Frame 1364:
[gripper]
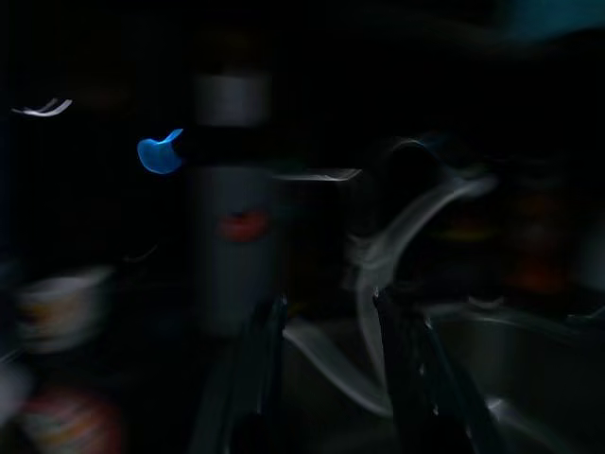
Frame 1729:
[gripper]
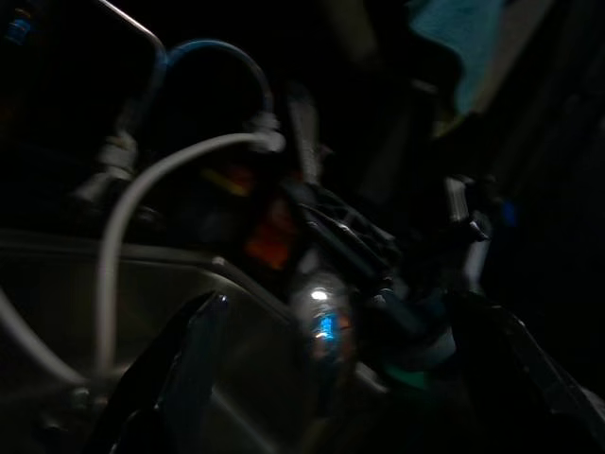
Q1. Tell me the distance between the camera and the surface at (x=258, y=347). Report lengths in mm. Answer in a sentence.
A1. The depth is 659 mm.

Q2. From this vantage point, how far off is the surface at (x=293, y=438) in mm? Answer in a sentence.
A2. It's 618 mm away.

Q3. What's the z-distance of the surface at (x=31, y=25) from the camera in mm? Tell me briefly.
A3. About 350 mm from the camera.

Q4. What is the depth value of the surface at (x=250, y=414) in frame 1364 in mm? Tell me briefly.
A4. Approximately 66 mm.

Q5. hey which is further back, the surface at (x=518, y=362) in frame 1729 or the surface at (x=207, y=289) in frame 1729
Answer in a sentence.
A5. The surface at (x=207, y=289) in frame 1729, it's more distant.

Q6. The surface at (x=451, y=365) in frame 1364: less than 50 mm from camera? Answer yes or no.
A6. no

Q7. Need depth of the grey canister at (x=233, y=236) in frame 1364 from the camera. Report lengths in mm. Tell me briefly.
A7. Roughly 554 mm.

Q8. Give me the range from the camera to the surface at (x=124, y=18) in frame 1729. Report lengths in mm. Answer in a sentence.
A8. The depth is 340 mm.

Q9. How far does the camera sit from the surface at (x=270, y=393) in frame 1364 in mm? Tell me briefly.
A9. Roughly 72 mm from the viewpoint.

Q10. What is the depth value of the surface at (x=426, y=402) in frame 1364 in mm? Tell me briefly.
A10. Close to 72 mm.

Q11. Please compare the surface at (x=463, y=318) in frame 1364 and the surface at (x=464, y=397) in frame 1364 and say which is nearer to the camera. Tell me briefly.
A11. Closer: the surface at (x=464, y=397) in frame 1364

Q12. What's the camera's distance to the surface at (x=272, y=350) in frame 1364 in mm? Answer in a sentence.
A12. The surface at (x=272, y=350) in frame 1364 sits about 82 mm away.

